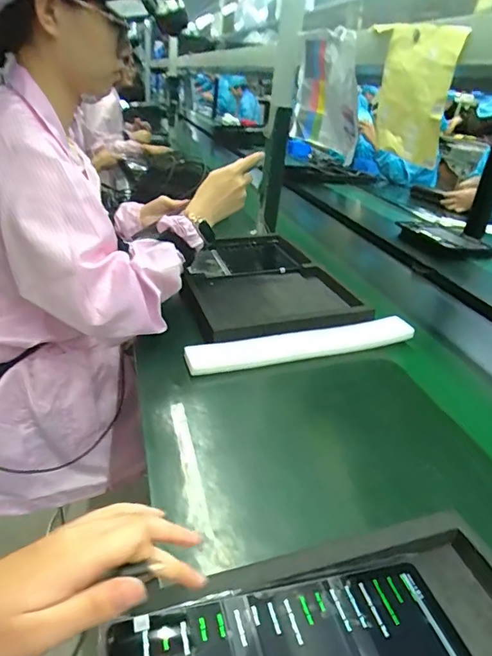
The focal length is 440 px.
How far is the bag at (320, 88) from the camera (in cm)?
89.4
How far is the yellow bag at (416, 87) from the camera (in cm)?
64.1
